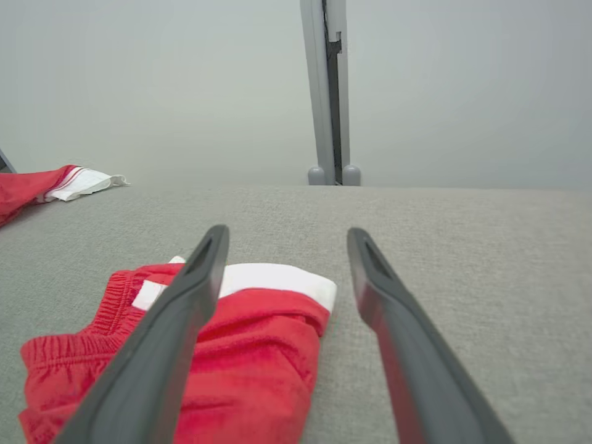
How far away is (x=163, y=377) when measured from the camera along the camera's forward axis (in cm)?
6.1

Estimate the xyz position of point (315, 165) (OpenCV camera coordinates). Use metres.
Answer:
(0.043, -0.128, 0.685)

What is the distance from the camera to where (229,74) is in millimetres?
602

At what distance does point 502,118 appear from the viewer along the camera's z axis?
20.98 inches

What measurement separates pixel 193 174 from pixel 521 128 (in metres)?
0.71

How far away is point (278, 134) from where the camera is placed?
2.160 ft

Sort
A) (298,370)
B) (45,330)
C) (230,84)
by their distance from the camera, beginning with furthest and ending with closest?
(230,84), (45,330), (298,370)

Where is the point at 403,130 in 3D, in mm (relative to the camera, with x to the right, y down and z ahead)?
(209, -179, 592)

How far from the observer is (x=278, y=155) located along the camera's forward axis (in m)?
0.69

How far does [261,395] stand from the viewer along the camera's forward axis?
0.14m

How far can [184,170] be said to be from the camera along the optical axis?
77.9 cm

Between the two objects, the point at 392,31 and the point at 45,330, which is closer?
the point at 45,330

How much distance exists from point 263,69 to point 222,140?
7.49 inches

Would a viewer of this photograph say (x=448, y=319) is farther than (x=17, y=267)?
No

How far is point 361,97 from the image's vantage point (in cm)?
57.5

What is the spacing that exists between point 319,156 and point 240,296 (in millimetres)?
525

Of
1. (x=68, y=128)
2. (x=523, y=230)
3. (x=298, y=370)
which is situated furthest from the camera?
(x=68, y=128)

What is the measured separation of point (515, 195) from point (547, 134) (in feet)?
1.06

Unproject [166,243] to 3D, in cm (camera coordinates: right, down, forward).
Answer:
(-13.6, 2.3, 31.5)

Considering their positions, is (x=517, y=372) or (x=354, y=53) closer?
(x=517, y=372)

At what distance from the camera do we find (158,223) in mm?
355

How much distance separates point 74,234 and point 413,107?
1.890ft

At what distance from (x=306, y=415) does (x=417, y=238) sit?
6.94 inches
